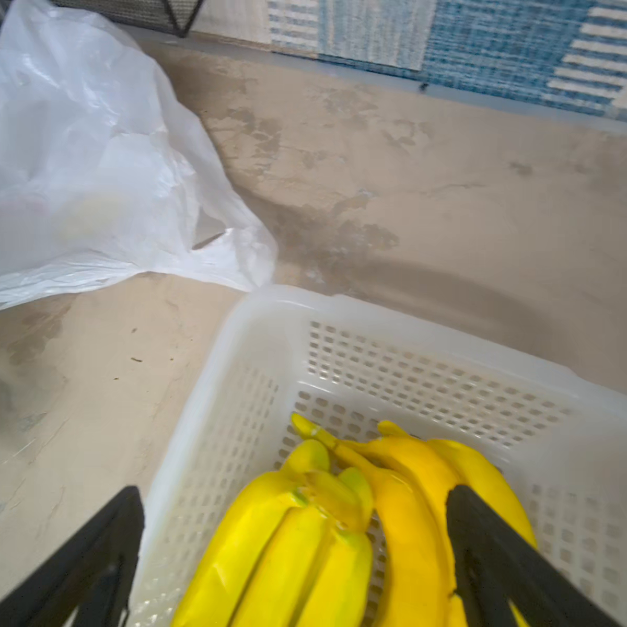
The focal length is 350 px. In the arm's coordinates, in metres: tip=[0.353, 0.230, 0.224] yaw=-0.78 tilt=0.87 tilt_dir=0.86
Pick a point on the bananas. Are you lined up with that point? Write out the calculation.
Bananas: pixel (288, 554)
Spot straight below the gripper: (315, 491)
Error right in the image: about -0.019 m
Error up in the image: about -0.034 m
Image right, in the arm's axes = (cos(yaw), sin(yaw)) = (cos(-0.78), sin(-0.78)) = (0.711, -0.703)
Image up, in the arm's axes = (-sin(yaw), cos(yaw)) = (0.703, 0.711)
Move = error right * image right + error up * image up = -0.019 * (0.711, -0.703) + (-0.034) * (0.703, 0.711) = (-0.037, -0.011) m
New position = tip + move = (0.353, 0.230) + (-0.037, -0.011) = (0.316, 0.219) m
Distance to move = sqrt((-0.037)^2 + (-0.011)^2) = 0.039 m
Lined up (within 0.02 m)? 0.039 >= 0.02, so no
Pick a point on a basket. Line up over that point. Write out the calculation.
Basket: pixel (398, 325)
Spot straight below the gripper: (315, 491)
Error right in the image: about 0.054 m
Error up in the image: about 0.090 m
Image right, in the arm's axes = (cos(yaw), sin(yaw)) = (cos(-0.78), sin(-0.78)) = (0.711, -0.703)
Image up, in the arm's axes = (-sin(yaw), cos(yaw)) = (0.703, 0.711)
Move = error right * image right + error up * image up = 0.054 * (0.711, -0.703) + 0.090 * (0.703, 0.711) = (0.102, 0.026) m
New position = tip + move = (0.353, 0.230) + (0.102, 0.026) = (0.455, 0.256) m
Distance to move = sqrt(0.102^2 + 0.026^2) = 0.105 m
Lined up to begin with (within 0.02 m)? 0.105 >= 0.02, so no
